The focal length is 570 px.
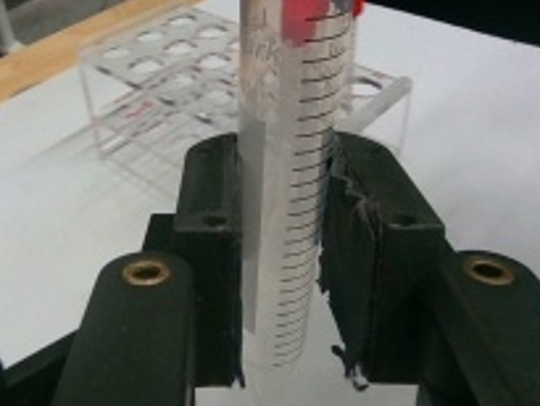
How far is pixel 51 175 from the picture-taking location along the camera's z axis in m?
0.327

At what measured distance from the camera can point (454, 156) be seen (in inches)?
13.27

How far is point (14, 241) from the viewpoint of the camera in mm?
288

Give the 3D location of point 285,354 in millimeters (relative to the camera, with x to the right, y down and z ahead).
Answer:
(3, 28, 108)

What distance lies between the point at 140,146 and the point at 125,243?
8.0 cm

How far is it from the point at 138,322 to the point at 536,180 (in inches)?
12.09

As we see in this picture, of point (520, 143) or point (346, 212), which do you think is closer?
point (346, 212)

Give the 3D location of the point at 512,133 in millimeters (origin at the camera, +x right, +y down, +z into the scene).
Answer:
(146, -43, 354)

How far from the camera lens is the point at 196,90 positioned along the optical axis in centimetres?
26.6

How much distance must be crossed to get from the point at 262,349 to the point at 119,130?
266 millimetres

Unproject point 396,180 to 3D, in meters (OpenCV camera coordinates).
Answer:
(0.018, -0.003, 0.084)

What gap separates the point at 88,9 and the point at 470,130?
1856mm

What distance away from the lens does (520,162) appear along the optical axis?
1.097 feet

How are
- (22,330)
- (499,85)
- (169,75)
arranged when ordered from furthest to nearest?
(499,85) > (169,75) > (22,330)

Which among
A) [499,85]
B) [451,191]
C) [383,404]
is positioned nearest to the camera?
[383,404]

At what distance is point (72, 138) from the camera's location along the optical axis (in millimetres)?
355

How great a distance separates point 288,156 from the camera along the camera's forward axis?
82mm

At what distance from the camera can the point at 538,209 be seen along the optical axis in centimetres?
30.6

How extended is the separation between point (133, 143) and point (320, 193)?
0.904 ft

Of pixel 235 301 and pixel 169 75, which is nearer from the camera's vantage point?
pixel 235 301

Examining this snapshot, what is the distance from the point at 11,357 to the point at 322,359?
130mm

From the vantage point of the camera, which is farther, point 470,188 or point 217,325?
point 470,188

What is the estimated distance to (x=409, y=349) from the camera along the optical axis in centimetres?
8.2
